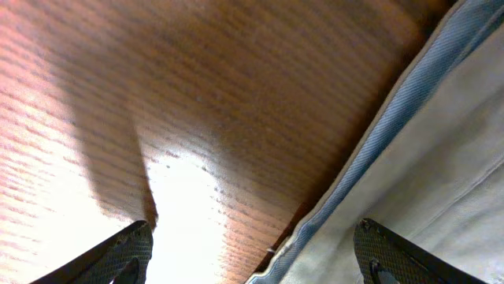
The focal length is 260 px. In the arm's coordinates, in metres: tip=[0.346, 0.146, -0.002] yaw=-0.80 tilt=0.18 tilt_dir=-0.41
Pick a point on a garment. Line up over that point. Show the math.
Garment: at (469, 24)
Going straight down, the gripper lands at: (247, 213)
Error right in the picture ≈ 0.076 m
Error up in the picture ≈ 0.073 m
Picture right, in the arm's axes = (cos(yaw), sin(yaw)) = (cos(-0.80), sin(-0.80)) = (0.697, -0.717)
Picture up, in the arm's axes = (-sin(yaw), cos(yaw)) = (0.717, 0.697)
Move = error right × picture right + error up × picture up = 0.076 × (0.697, -0.717) + 0.073 × (0.717, 0.697) = (0.105, -0.004) m
Goal = tip + move = (0.346, 0.146) + (0.105, -0.004) = (0.451, 0.142) m
Distance to move = √(0.105² + (-0.004)²) = 0.105 m
Lined up before the move (within 0.02 m)? 0.105 ≥ 0.02, so no
